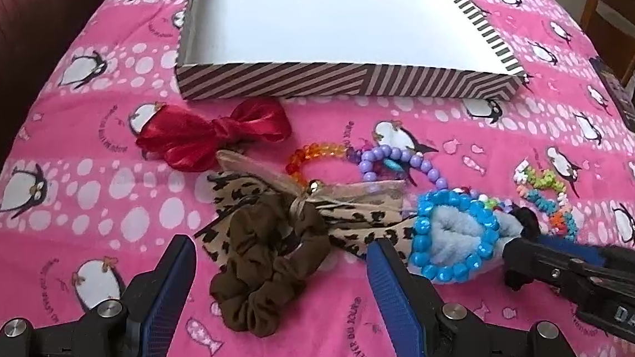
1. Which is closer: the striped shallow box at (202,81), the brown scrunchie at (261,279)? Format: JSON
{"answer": "brown scrunchie"}
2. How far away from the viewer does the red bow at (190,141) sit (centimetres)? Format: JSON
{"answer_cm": 22.3}
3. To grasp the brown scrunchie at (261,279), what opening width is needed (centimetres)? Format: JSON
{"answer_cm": 5.1}
